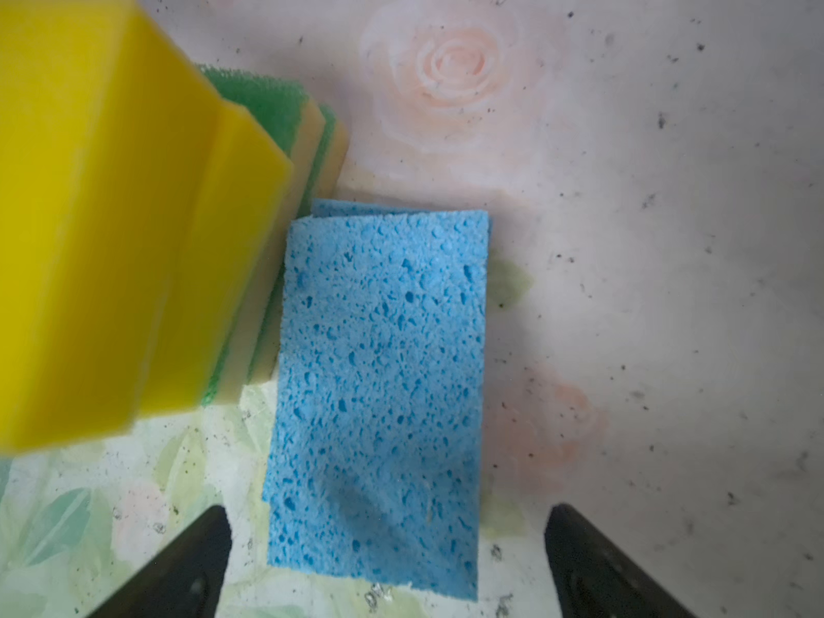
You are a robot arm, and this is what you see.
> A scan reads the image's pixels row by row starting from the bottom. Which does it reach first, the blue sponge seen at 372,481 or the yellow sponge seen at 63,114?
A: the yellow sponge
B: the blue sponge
B
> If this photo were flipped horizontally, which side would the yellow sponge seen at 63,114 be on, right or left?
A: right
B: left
A
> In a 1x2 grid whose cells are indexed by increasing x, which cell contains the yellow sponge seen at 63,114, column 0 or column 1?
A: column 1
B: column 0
B
